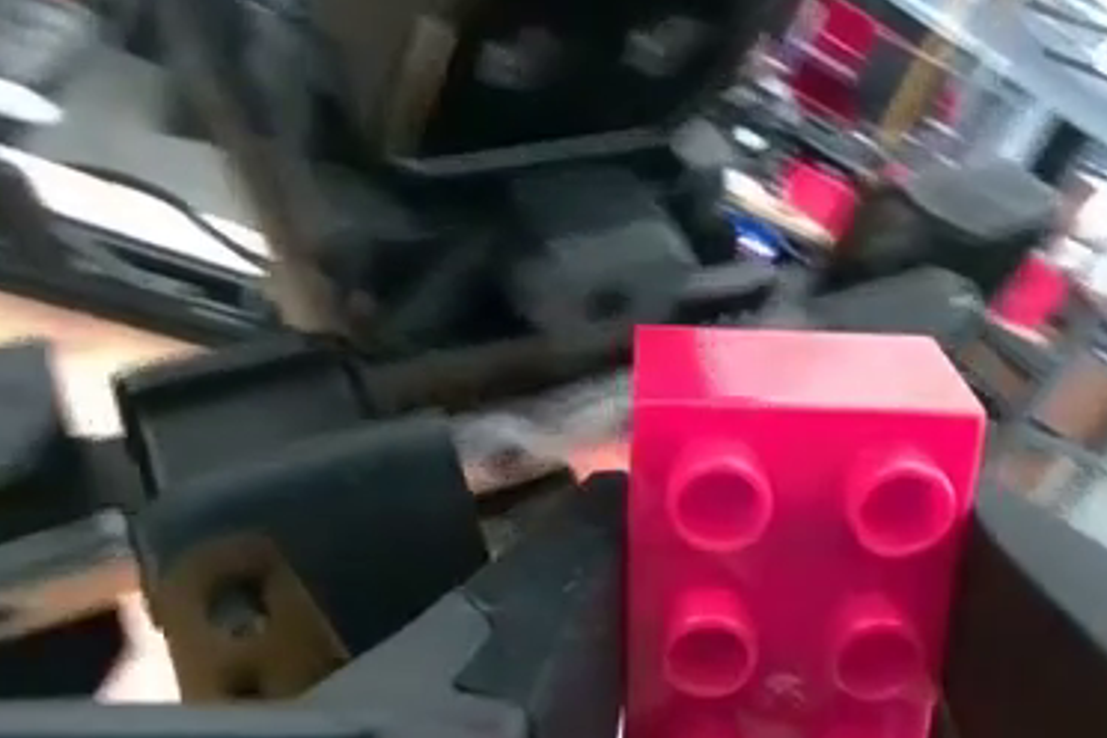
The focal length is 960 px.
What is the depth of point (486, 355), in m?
0.123
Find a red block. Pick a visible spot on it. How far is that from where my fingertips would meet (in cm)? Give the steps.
Where the fingertips would meet: at (760, 506), depth: about 10.9 cm
Red block: at (804, 441), depth: about 8.2 cm
Forward = object depth - fingertip depth = 8.2 - 10.9 = -2.7 cm
Right of the fingertips: about 0.1 cm
Down from the fingertips: about -1.0 cm
Distance = sqrt(forward^2 + right^2 + down^2) = sqrt((-2.7)^2 + 0.1^2 + (-1.0)^2) = 2.9 cm
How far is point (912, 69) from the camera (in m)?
4.569
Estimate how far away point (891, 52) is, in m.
4.592
